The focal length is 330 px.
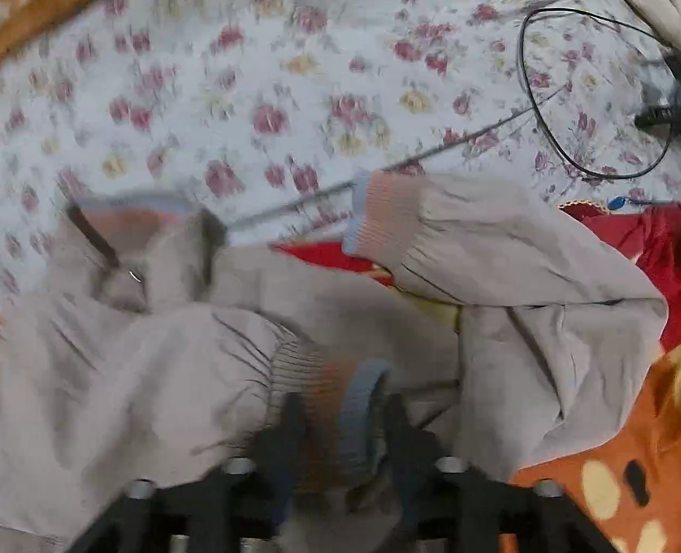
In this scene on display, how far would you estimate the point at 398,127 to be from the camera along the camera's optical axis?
251mm

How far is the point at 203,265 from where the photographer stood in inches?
8.85

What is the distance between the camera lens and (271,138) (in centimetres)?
24.4

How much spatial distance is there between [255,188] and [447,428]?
215 mm

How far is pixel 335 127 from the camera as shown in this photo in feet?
0.810

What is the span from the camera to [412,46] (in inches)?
9.61

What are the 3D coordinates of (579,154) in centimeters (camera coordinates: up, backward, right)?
(13.7, -26.9, 24.9)

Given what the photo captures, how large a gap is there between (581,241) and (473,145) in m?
0.138

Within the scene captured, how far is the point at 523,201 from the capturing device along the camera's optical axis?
0.186m

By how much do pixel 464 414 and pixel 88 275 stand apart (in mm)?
285

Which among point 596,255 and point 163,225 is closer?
point 596,255

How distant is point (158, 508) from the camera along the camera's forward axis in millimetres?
55

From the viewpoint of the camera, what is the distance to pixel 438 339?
0.640 feet

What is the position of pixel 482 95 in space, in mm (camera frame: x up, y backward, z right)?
(167, -250, 126)

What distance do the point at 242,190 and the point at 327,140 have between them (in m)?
0.077

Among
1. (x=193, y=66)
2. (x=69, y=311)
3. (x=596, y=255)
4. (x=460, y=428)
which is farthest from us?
(x=193, y=66)

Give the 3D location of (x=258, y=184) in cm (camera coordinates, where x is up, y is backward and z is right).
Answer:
(7.3, -25.0, -6.3)

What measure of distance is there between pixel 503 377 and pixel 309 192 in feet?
0.626

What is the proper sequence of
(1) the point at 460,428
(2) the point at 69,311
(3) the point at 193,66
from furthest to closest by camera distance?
(3) the point at 193,66 > (2) the point at 69,311 > (1) the point at 460,428

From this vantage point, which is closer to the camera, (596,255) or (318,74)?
(596,255)

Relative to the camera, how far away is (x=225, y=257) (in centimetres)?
24.3

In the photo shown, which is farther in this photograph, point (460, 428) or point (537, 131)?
point (537, 131)

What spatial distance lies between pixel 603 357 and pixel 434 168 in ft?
0.637
